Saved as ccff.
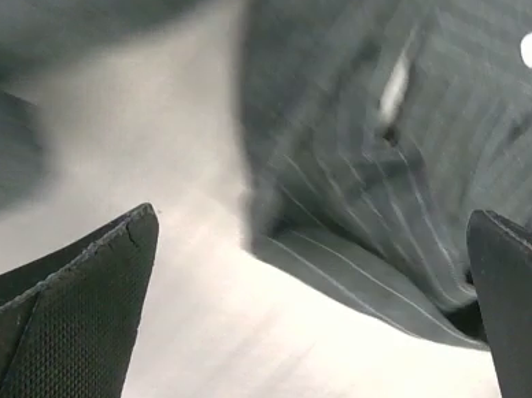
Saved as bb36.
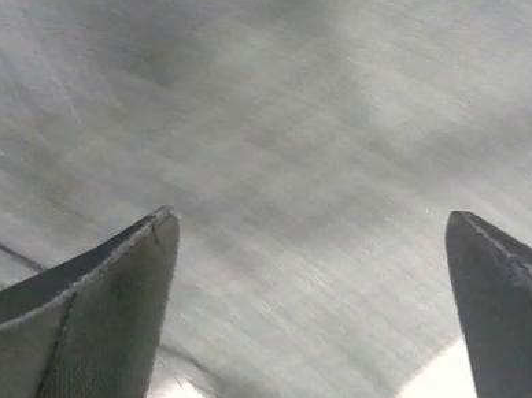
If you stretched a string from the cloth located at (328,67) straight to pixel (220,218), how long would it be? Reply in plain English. A string stretched from the cloth located at (328,67) to pixel (220,218) would measure 69 millimetres.
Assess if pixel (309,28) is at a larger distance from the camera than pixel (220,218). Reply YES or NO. NO
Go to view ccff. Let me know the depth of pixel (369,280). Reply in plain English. The distance from the camera to pixel (369,280) is 259 millimetres.
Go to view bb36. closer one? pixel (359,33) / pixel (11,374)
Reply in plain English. Between pixel (359,33) and pixel (11,374), the one closer to the camera is pixel (11,374).
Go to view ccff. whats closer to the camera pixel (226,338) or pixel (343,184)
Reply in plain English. For pixel (226,338) versus pixel (343,184), closer to the camera is pixel (343,184).
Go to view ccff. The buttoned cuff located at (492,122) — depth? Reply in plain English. The camera is separated from the buttoned cuff located at (492,122) by 245 millimetres.
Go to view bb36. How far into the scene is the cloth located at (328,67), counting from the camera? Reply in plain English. Seen from the camera, the cloth located at (328,67) lies at a depth of 178 millimetres.
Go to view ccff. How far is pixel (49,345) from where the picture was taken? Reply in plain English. In camera coordinates, pixel (49,345) has a depth of 95 millimetres.
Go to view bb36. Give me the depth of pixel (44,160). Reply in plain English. From the lens, pixel (44,160) is about 184 millimetres away.
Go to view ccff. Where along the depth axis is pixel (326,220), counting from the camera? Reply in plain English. In camera coordinates, pixel (326,220) has a depth of 265 millimetres.
